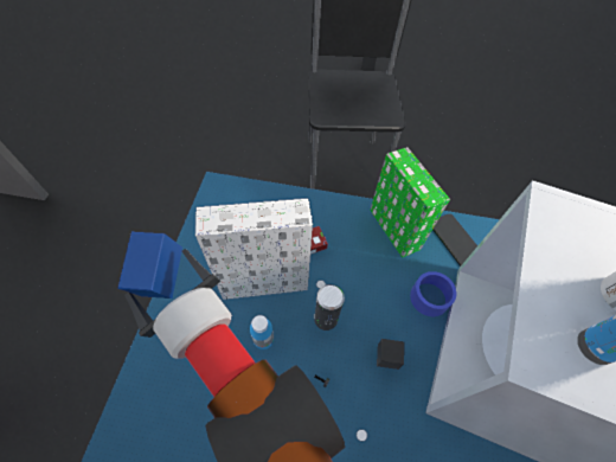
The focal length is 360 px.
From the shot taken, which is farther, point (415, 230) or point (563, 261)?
point (415, 230)

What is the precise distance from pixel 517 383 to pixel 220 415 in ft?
1.160

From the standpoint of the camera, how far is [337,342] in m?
0.783

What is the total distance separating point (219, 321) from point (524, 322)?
39.8 cm

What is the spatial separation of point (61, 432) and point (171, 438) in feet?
3.337

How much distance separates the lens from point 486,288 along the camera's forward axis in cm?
85.0

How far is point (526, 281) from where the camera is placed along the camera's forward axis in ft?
1.683

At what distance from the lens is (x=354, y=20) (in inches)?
65.61

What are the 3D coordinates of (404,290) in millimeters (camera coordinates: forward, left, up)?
(857, -231, -144)

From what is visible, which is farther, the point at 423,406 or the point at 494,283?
the point at 494,283

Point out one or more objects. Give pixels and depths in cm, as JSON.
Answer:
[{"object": "box", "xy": [406, 201], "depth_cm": 79.9}, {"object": "block", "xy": [390, 353], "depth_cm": 72.7}, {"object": "bottle", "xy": [262, 332], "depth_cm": 69.9}, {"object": "can", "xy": [328, 307], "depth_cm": 68.8}]

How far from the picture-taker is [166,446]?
0.668m

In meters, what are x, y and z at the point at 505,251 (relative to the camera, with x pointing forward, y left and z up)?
(0.758, -0.417, -0.045)

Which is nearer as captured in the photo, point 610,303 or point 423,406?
point 610,303

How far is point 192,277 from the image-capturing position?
0.859 m

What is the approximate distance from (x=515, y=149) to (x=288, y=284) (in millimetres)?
2081

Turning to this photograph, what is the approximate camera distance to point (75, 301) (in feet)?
5.380

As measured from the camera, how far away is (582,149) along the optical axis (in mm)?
2295
